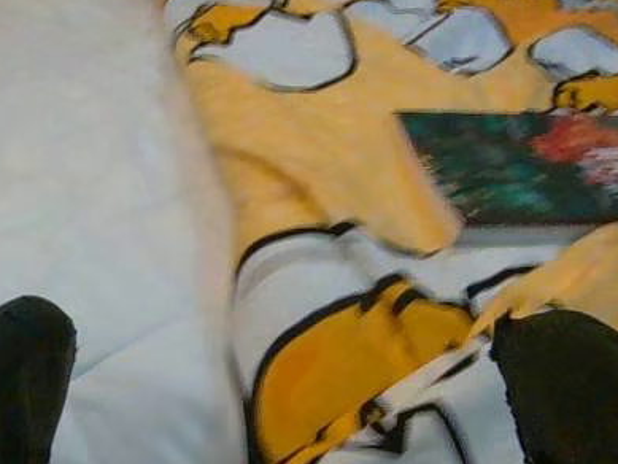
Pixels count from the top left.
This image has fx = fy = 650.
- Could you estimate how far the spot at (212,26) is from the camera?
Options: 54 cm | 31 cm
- 54 cm
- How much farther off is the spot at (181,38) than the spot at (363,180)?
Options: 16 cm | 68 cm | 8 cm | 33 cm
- 16 cm
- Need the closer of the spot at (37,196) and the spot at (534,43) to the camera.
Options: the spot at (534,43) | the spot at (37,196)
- the spot at (37,196)
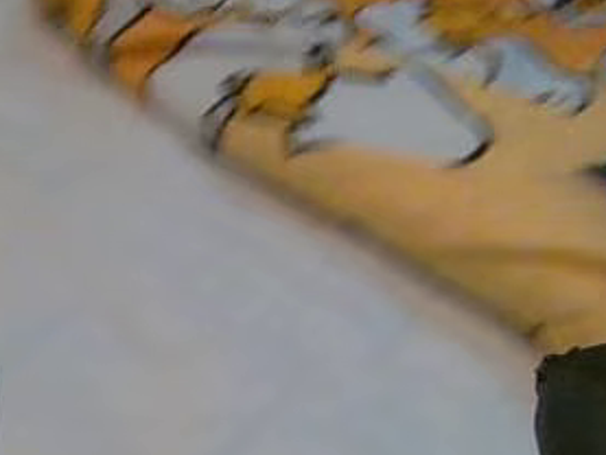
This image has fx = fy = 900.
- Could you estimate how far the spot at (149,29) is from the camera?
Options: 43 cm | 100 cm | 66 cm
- 66 cm
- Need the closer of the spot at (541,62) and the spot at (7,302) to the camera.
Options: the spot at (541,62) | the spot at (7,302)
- the spot at (7,302)
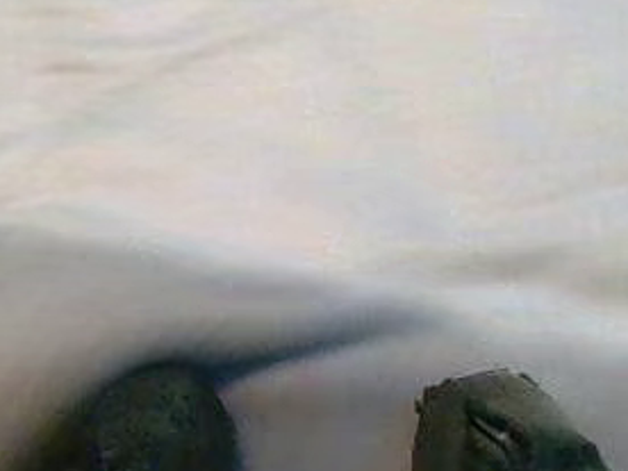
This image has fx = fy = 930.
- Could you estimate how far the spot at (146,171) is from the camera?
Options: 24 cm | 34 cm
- 24 cm
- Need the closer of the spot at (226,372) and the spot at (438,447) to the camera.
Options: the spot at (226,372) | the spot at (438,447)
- the spot at (438,447)
